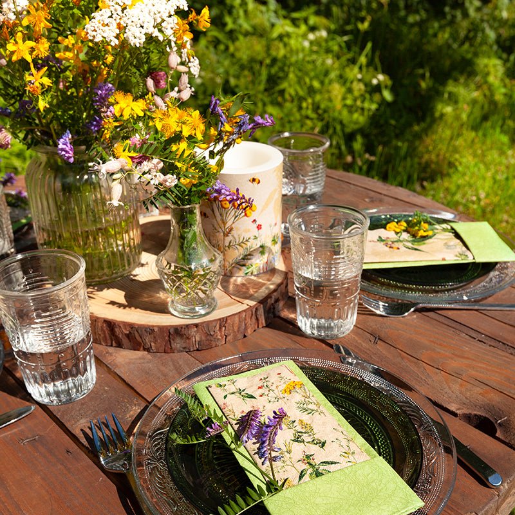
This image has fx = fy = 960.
Does a 100mm opening suffice to grasp the glass of water at x=327, y=267 across its width? Write 1 for yes and 0 for no. 1
The glass vase at x=83, y=215 is bigger or the glass of water at x=327, y=267 is bigger? the glass vase
Who's farther from the camera here, the glass vase at x=83, y=215 or the silver fork at x=112, y=445? the glass vase
What's the range from the camera to the knife at x=459, y=445? 844mm
